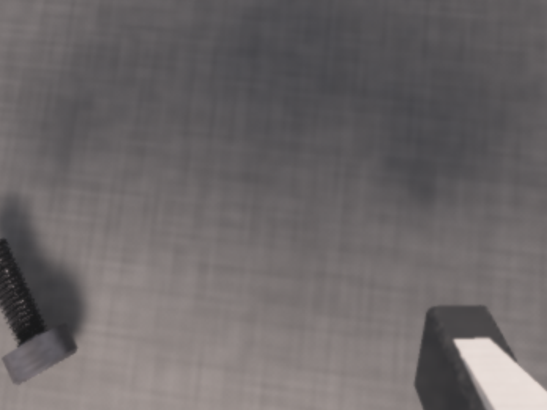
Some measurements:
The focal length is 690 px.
- hand-cam up/down offset from the tool axis to point (x=263, y=85): 0.02 metres up
- the bolt forward offset from fingertips along the tool axis: 0.03 metres
- the bolt sideways distance from gripper: 0.04 metres left
- measured depth of point (x=263, y=85): 0.16 metres
